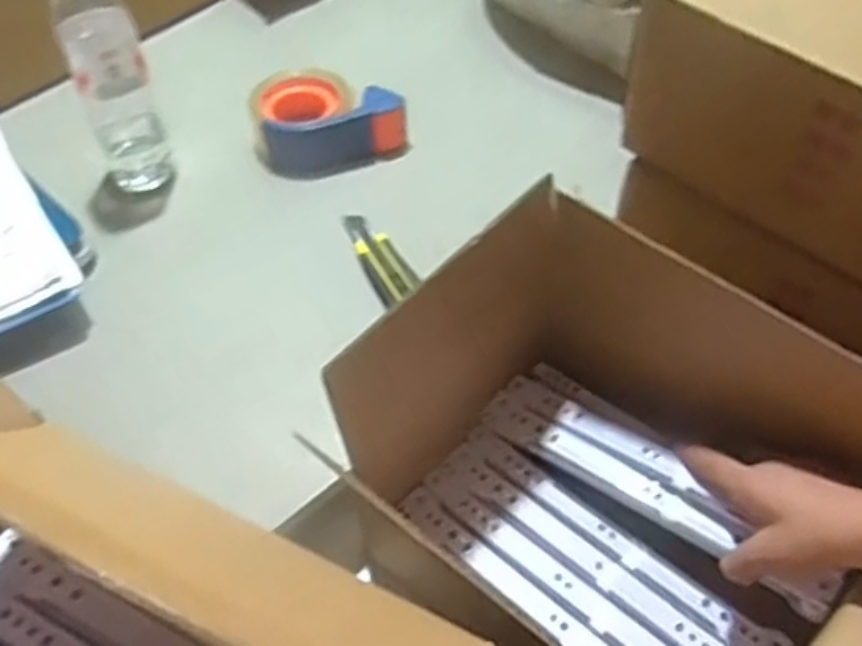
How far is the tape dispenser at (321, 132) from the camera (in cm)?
89.2
